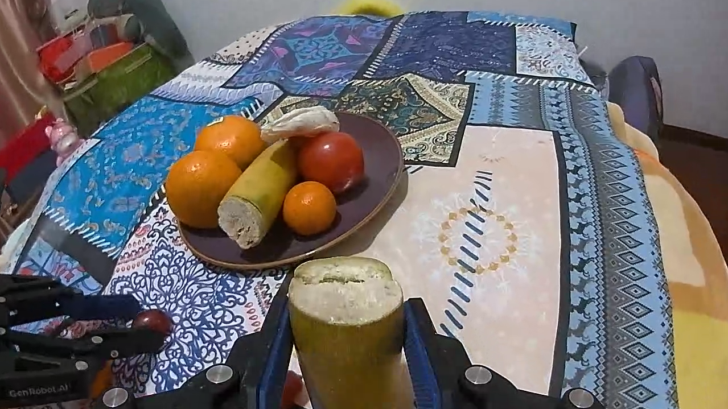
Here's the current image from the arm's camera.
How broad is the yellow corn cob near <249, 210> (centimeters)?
Best guess: 3.4 centimeters.
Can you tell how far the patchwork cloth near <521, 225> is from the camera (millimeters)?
I'd say 225 millimeters.
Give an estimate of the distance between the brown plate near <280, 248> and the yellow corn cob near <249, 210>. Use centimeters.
Just about 4.3 centimeters.
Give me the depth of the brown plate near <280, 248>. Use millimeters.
238 millimeters, roughly.
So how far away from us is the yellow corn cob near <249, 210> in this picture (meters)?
It's 0.206 meters away.
